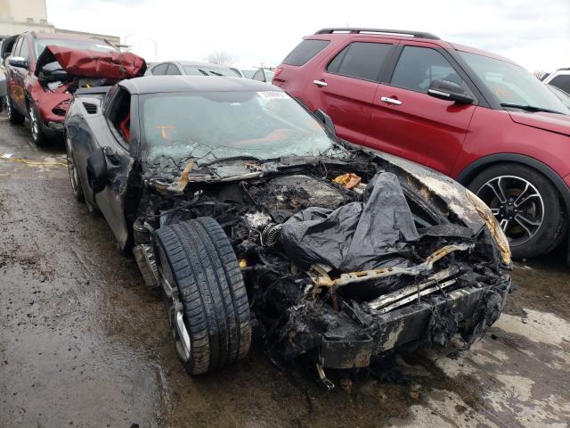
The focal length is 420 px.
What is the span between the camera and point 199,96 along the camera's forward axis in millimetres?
3387

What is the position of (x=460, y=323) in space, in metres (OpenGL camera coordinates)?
(0.93, -0.58, -2.20)

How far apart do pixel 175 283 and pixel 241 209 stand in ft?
2.13

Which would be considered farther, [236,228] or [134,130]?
[134,130]

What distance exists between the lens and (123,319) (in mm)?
2723

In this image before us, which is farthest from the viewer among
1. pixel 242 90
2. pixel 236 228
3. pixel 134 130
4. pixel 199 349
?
pixel 242 90

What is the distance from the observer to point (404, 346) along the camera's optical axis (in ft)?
6.94

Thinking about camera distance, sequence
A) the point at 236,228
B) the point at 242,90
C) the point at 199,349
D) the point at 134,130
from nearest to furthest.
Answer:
the point at 199,349 < the point at 236,228 < the point at 134,130 < the point at 242,90

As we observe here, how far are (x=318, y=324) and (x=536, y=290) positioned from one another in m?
2.46

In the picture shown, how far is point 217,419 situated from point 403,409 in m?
0.93

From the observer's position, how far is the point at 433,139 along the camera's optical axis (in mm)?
4145

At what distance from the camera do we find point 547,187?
347cm

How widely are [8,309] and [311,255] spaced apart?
2.12 m

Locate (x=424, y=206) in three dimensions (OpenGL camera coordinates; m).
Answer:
(0.88, 0.05, -2.62)

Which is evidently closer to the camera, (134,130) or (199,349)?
(199,349)

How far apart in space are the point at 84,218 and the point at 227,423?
302cm

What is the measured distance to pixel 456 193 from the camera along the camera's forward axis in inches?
112

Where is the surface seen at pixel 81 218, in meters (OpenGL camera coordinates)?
(-2.06, -0.05, -4.21)

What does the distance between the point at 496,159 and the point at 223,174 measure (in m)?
2.54

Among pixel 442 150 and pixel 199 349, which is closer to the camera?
pixel 199 349

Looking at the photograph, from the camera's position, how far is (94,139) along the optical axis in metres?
3.53

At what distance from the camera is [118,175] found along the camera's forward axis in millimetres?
2908

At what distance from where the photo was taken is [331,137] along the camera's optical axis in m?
3.65
